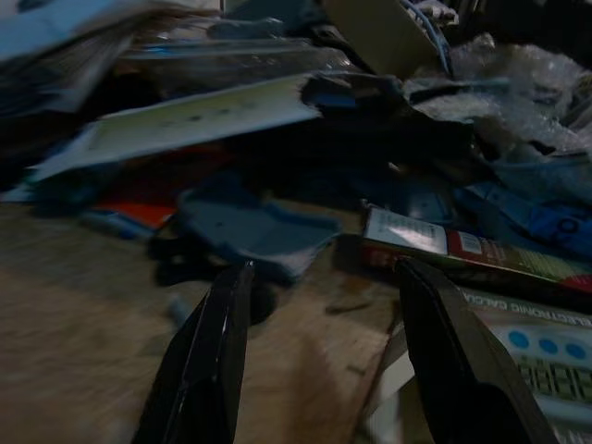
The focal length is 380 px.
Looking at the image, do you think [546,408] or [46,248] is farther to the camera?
[46,248]

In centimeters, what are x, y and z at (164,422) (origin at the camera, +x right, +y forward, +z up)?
(-2.2, 6.1, -3.4)

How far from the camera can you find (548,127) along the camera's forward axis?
20.2 cm

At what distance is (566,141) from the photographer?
19.9cm

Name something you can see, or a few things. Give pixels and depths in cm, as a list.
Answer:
- flat red-and-green box [462,244]: 18.2 cm

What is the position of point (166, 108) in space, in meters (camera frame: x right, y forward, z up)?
(-0.074, 0.213, 0.060)

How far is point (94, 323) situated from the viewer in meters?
0.16

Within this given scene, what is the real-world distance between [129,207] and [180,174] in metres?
0.04

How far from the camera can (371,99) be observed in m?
0.22

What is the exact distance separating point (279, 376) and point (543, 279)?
0.408 feet

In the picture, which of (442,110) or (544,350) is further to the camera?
(442,110)

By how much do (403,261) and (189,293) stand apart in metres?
0.11

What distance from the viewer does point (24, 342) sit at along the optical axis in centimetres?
14.8

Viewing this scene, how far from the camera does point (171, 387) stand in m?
0.07

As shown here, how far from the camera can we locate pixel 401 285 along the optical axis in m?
0.10

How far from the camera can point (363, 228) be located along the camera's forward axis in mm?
189

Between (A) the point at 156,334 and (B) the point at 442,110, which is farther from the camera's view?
(B) the point at 442,110

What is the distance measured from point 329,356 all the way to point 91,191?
6.28 inches
